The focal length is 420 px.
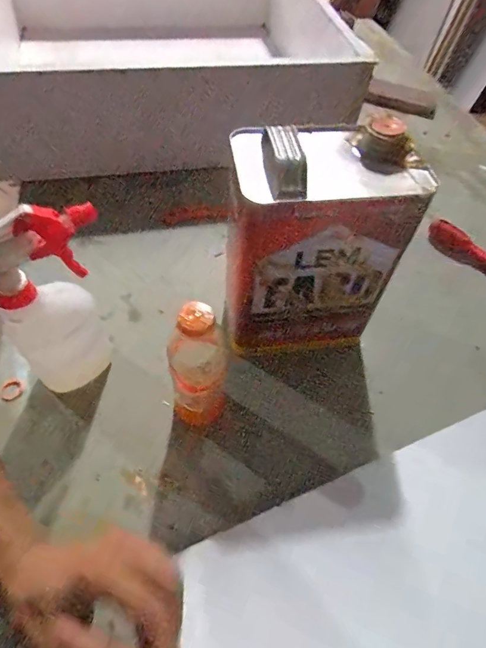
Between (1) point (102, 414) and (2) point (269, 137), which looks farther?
(1) point (102, 414)

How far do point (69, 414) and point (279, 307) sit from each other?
0.264m

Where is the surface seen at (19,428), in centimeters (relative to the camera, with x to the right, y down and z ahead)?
(-24.2, 11.3, 45.7)

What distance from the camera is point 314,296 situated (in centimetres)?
43.8

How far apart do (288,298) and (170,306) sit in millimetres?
191

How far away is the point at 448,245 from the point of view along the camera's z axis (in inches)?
25.85

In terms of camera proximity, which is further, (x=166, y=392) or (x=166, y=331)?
(x=166, y=331)

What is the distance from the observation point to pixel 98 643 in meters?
0.271

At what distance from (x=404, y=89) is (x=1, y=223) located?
0.923m

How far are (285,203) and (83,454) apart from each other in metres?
0.334

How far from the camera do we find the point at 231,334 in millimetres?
474

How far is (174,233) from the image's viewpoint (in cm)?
64.8

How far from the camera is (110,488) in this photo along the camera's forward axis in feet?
1.406

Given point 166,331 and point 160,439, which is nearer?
point 160,439

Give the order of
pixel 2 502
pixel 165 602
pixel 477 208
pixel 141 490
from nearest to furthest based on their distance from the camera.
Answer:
pixel 165 602, pixel 2 502, pixel 141 490, pixel 477 208

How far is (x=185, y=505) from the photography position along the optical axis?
0.427 m

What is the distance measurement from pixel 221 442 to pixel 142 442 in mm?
86

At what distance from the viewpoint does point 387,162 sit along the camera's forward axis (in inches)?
14.97

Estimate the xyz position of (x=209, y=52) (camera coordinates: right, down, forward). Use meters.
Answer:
(-0.089, -0.719, 1.084)

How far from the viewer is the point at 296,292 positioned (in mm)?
430

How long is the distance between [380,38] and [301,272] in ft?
3.613

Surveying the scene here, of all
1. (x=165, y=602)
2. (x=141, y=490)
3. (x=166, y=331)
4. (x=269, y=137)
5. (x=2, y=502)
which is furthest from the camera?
(x=166, y=331)

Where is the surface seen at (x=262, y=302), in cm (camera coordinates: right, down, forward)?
(2.0, -2.2, 44.1)
